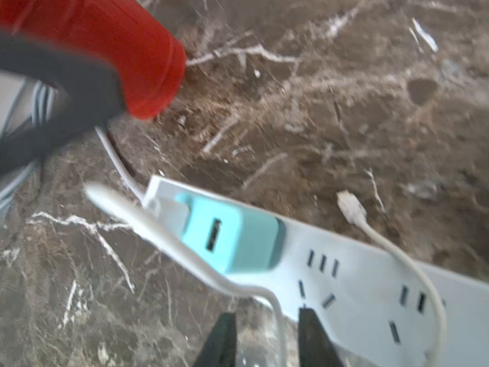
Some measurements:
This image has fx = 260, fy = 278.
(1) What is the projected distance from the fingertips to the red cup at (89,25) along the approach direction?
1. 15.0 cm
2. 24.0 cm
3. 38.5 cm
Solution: 1. 15.0 cm
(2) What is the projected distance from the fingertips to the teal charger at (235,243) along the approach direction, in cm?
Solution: 1.6 cm
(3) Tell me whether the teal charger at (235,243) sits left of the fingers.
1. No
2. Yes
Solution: 2. Yes
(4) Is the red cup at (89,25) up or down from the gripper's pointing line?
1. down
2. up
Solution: 2. up
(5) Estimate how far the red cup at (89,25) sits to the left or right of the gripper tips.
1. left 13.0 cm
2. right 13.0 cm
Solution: 1. left 13.0 cm
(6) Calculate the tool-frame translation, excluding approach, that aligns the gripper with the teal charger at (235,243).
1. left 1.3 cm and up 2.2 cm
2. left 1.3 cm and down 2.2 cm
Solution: 1. left 1.3 cm and up 2.2 cm
